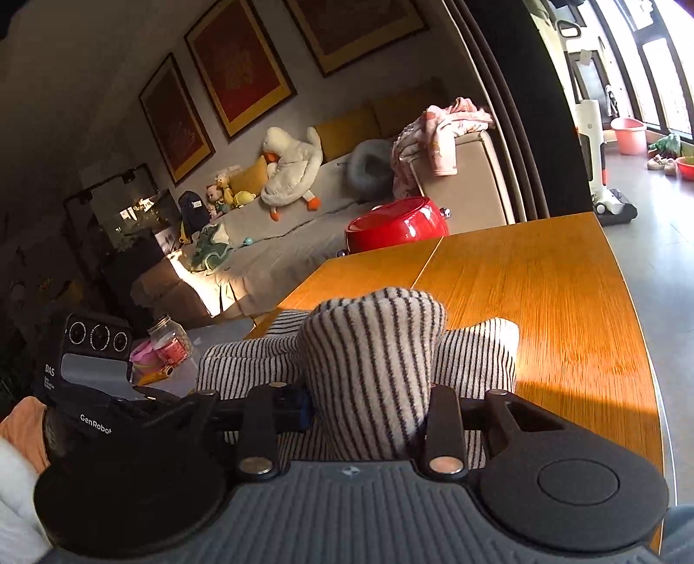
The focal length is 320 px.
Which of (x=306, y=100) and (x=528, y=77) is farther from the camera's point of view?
(x=306, y=100)

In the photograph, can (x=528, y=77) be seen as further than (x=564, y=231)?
Yes

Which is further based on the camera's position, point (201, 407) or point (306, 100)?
point (306, 100)

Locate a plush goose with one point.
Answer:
(293, 167)

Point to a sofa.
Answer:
(282, 226)

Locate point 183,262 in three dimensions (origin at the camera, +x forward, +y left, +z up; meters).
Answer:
(2.340, 1.338, 0.259)

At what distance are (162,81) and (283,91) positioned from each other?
4.560 feet

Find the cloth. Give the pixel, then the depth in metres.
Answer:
(373, 356), 0.087 metres

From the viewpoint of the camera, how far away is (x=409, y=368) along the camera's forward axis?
87mm

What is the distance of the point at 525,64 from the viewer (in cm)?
90.9

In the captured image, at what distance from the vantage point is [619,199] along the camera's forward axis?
1.240 m

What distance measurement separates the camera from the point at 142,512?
38mm

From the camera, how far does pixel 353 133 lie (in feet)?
5.431

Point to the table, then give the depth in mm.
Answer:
(542,282), 312 mm

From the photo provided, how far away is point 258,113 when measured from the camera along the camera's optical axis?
1896 millimetres

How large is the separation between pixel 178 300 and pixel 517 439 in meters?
2.208

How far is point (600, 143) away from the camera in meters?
1.164

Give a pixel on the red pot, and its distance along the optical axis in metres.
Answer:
(397, 224), 0.678 metres

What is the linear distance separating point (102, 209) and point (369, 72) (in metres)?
2.834

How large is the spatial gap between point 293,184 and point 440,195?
110.4cm

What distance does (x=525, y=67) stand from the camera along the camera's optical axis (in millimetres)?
916

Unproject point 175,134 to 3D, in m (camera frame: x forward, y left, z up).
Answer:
(2.286, 1.547, 1.412)
